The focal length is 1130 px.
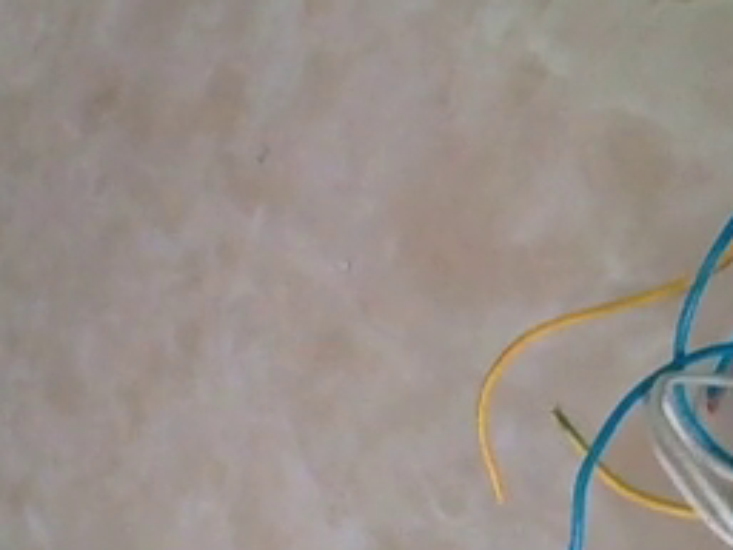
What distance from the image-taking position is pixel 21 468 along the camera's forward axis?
15.28 inches

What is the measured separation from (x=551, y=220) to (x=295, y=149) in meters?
0.101

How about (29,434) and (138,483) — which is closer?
(138,483)

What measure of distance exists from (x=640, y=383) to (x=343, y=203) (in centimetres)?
11.2

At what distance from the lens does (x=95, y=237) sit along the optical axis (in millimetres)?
397

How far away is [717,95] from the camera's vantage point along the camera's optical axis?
0.235 m

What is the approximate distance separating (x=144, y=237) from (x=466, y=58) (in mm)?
137

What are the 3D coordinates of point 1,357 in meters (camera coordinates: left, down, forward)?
(0.132, 0.029, 0.419)

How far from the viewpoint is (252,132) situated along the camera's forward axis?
13.78 inches

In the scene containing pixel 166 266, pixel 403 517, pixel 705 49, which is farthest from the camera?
pixel 166 266

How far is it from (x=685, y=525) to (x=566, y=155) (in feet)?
0.293

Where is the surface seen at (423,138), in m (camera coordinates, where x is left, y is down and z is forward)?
(-0.015, -0.036, 0.296)

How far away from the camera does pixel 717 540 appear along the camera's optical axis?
0.688 ft

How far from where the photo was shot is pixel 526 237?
0.859 feet

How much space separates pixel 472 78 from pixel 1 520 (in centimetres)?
22.3

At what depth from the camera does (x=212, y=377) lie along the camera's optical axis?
1.083 feet

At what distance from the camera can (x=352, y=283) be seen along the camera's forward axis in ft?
0.982

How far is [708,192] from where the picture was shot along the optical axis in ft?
0.755

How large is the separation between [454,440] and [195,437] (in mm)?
97

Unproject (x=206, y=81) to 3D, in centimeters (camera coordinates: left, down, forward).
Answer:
(5.3, -6.5, 37.6)

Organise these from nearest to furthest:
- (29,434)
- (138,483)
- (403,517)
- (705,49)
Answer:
(705,49), (403,517), (138,483), (29,434)

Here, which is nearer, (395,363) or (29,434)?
(395,363)
